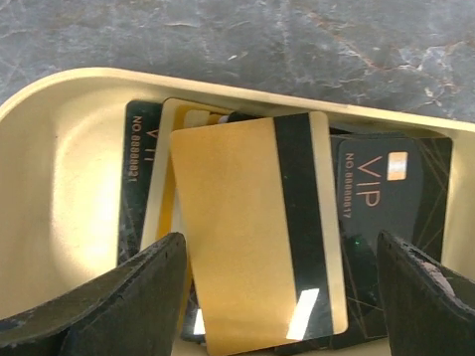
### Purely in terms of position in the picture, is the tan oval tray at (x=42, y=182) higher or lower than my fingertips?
Higher

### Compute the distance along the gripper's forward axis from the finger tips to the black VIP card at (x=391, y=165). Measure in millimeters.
32 mm

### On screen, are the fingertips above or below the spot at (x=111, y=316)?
Above

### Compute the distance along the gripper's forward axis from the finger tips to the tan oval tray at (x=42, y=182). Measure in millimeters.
21 mm

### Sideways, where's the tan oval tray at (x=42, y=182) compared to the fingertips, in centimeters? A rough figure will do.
Left 9 cm

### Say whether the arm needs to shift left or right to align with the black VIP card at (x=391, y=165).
Right

